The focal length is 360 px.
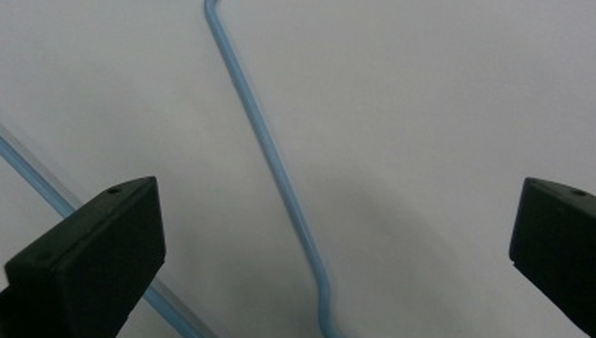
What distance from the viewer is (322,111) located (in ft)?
0.49

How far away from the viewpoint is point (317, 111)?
0.490ft

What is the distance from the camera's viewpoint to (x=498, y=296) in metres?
0.14

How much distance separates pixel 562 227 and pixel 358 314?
85 millimetres

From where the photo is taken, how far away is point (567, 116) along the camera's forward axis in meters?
0.15

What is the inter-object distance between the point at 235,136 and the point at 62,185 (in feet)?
0.24

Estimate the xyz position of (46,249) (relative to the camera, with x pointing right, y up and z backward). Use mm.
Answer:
(-43, -14, -60)

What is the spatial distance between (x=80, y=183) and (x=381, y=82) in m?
0.13

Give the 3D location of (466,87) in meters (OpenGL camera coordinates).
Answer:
(0.072, 0.035, -0.151)

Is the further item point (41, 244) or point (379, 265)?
point (379, 265)

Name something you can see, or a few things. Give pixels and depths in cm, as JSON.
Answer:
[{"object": "long bottom bar", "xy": [17, 169], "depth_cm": 14.7}]

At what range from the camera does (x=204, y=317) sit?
0.460ft

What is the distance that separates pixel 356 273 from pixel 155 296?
0.265 feet

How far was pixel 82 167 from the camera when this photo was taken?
147mm

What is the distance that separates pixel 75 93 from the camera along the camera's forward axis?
0.15 m

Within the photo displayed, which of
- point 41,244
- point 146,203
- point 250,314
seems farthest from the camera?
point 250,314

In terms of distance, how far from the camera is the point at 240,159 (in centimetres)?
14.7

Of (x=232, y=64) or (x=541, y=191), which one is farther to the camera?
(x=232, y=64)
